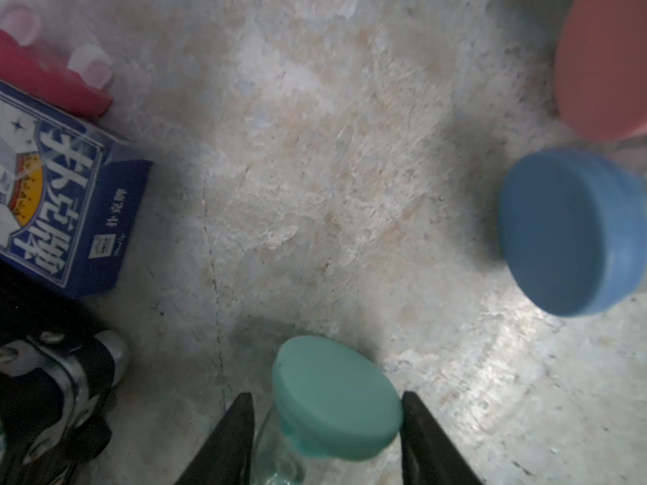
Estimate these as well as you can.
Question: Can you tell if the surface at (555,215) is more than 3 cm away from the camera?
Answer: Yes

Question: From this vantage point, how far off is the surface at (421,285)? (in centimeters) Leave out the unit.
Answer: 10.9

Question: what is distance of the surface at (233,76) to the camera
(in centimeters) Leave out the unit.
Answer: 10.9

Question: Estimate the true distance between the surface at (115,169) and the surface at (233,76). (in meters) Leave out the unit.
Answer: 0.055

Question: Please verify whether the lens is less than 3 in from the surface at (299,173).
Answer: No

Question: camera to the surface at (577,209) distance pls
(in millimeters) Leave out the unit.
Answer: 65

